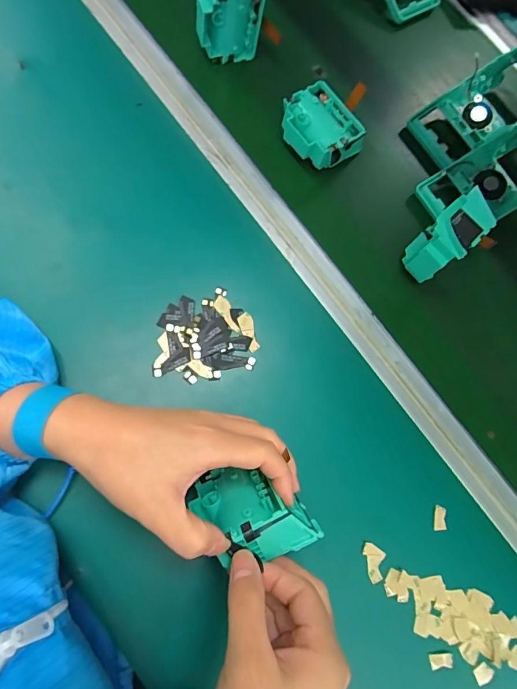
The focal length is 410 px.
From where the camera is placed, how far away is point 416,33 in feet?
1.760

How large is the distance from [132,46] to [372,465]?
1.626 ft

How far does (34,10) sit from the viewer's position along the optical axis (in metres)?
0.414

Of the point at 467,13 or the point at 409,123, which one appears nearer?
the point at 409,123

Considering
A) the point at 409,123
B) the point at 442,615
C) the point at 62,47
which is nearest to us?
the point at 442,615

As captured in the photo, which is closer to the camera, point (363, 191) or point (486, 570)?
point (486, 570)

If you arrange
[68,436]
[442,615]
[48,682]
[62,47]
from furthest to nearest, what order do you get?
[62,47], [442,615], [68,436], [48,682]

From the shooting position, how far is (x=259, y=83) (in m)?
0.464

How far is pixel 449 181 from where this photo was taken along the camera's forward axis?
1.505 feet

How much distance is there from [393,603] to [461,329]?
26.3cm

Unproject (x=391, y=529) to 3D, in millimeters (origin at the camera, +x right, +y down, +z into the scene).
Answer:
(115, 160, 353)

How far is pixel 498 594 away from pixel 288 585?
0.222 meters

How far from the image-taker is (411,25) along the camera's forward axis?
21.12 inches

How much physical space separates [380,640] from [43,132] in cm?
54.8

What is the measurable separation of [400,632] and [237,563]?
17.8cm

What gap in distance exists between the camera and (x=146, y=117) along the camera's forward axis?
42.0cm

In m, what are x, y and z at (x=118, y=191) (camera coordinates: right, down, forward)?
(-0.137, -0.150, 0.398)

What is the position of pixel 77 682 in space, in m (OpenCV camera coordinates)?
(-0.094, 0.176, 0.211)

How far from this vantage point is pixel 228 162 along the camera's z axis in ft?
1.375

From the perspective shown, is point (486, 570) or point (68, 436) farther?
point (486, 570)

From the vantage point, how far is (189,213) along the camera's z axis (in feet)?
1.323

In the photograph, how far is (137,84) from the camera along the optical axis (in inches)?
16.58

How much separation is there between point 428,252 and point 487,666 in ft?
1.158
